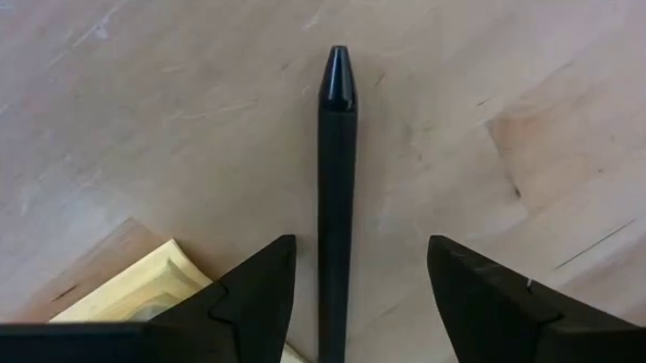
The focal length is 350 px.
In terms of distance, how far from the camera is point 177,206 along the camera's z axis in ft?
0.289

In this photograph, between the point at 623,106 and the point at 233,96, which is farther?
the point at 623,106

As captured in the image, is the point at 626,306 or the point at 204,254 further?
the point at 626,306

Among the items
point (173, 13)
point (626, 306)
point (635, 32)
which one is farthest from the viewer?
point (626, 306)

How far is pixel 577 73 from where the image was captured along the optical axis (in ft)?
0.302

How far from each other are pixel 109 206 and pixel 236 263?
0.115 feet

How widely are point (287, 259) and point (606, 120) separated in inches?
3.95

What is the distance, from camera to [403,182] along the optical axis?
98 mm

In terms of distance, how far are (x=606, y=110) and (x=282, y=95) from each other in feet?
0.304

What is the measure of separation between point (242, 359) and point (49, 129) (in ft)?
0.202

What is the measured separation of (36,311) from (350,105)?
0.099 metres

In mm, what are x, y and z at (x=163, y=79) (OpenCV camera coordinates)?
(-33, -21, 74)

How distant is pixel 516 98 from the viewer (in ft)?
0.302

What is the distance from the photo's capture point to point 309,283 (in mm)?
108

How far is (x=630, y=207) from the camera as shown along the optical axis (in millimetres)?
120

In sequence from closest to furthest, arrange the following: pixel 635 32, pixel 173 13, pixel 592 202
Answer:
1. pixel 173 13
2. pixel 635 32
3. pixel 592 202

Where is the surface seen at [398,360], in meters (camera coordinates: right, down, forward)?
(0.030, 0.070, 0.136)

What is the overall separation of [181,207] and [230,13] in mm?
47

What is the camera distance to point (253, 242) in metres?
0.097

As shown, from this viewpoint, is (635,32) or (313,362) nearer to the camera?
(635,32)

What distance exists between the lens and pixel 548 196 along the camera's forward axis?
11.1 cm

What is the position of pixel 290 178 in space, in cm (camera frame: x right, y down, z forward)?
(-0.8, -0.1, 9.0)

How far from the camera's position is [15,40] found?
6.7 centimetres
